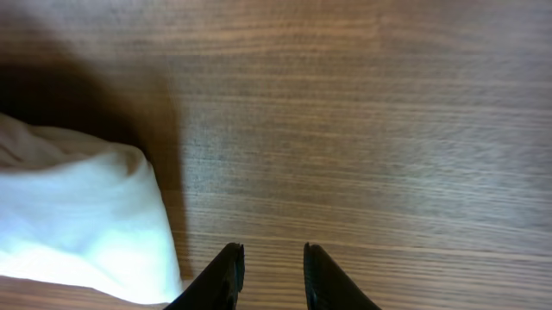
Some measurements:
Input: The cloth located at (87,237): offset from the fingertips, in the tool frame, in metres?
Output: 0.100 metres to the left, 0.031 metres down and 0.044 metres forward
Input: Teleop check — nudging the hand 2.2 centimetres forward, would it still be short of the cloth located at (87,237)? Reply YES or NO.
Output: YES
